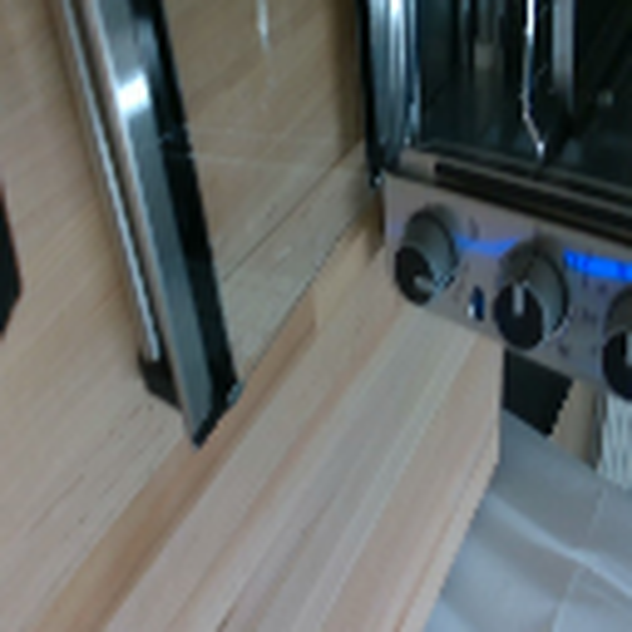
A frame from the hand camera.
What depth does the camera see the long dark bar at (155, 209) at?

23.4 centimeters

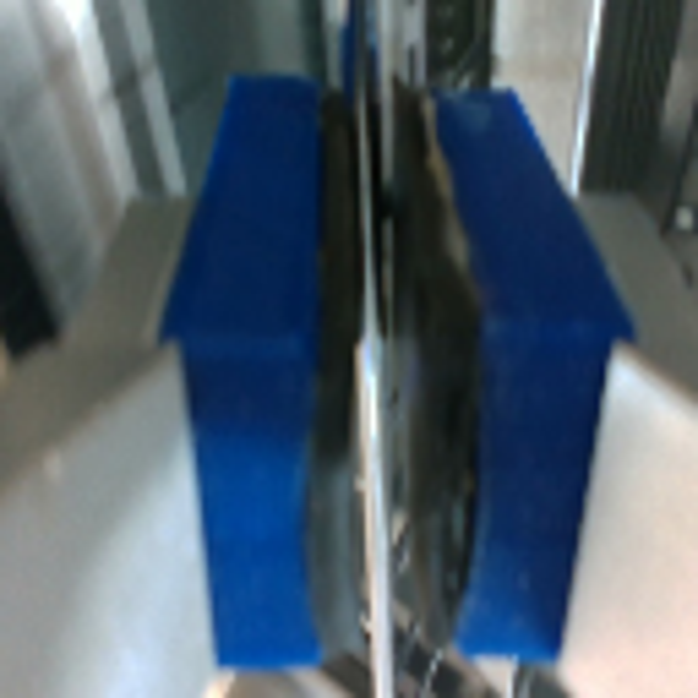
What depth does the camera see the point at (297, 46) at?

18.6 centimeters

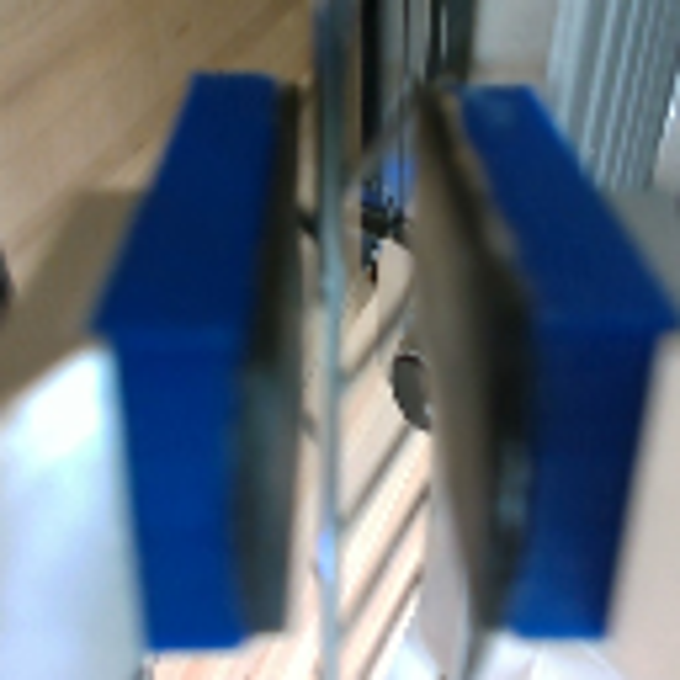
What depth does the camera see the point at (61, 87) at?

14.4 centimeters

